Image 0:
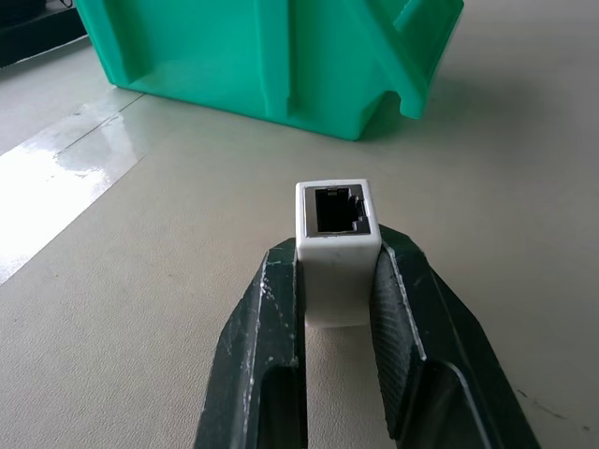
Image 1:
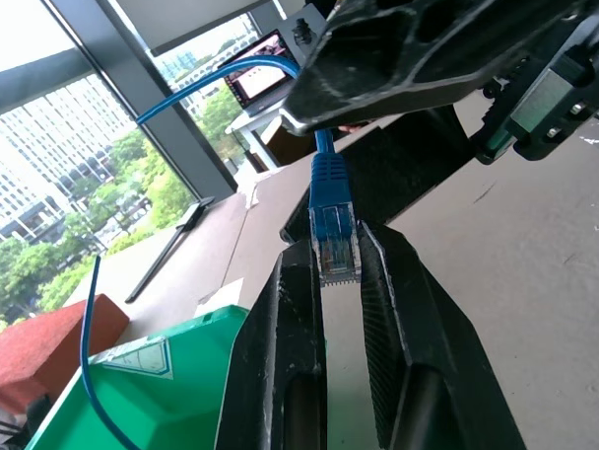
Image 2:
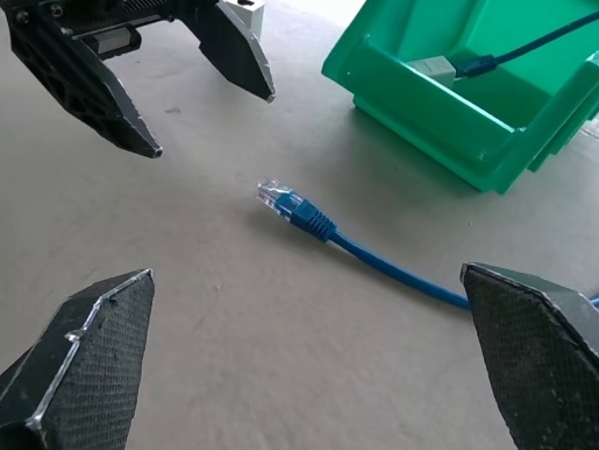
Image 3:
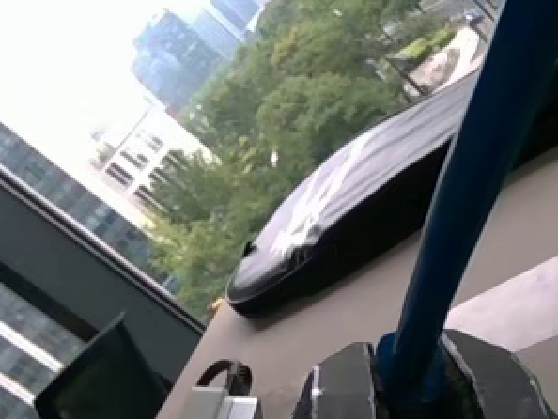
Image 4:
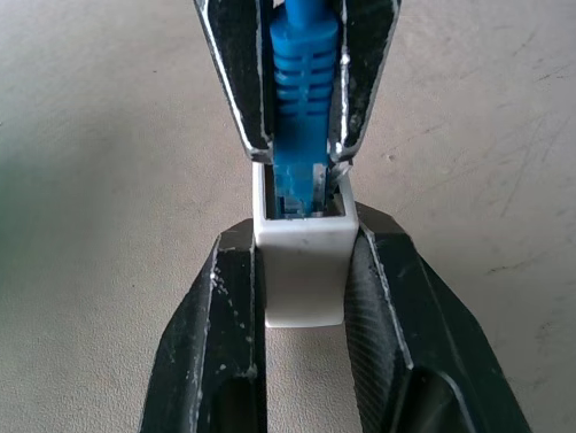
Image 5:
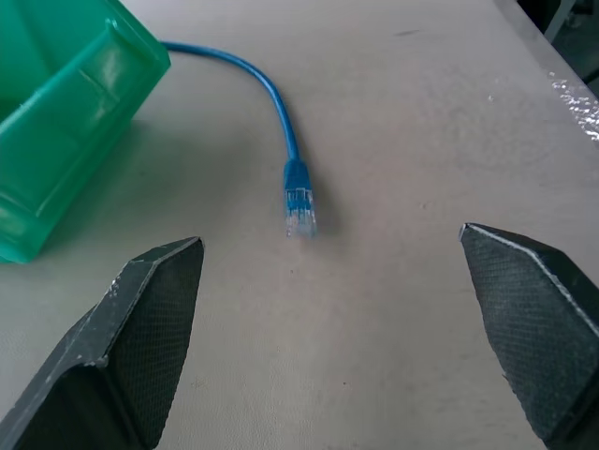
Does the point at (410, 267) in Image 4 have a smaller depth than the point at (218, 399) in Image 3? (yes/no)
yes
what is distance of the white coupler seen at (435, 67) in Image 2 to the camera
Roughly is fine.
approx. 30 cm
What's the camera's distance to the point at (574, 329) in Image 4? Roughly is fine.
approx. 10 cm
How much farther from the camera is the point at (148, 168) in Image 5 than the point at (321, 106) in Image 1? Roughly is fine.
12 cm
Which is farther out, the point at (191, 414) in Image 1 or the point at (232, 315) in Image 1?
the point at (191, 414) in Image 1
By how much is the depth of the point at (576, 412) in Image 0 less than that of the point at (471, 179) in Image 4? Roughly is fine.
4 cm
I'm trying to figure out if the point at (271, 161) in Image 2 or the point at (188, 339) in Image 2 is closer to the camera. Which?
the point at (188, 339) in Image 2
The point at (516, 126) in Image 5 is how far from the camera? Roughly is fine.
approx. 21 cm
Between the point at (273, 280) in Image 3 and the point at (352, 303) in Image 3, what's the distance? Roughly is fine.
approx. 15 cm
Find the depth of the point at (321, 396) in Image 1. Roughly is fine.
approx. 6 cm
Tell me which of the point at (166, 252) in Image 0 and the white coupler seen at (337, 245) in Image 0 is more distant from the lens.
the point at (166, 252) in Image 0
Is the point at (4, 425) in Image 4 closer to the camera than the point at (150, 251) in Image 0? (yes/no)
yes
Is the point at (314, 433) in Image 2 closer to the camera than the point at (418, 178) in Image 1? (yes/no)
no
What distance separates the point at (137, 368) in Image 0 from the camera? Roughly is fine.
approx. 9 cm
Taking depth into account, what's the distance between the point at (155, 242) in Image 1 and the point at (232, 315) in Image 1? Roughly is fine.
approx. 51 cm
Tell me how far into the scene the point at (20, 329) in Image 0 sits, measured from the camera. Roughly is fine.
approx. 10 cm
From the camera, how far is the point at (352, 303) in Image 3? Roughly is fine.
approx. 53 cm
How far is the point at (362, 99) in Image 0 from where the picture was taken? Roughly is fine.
approx. 14 cm
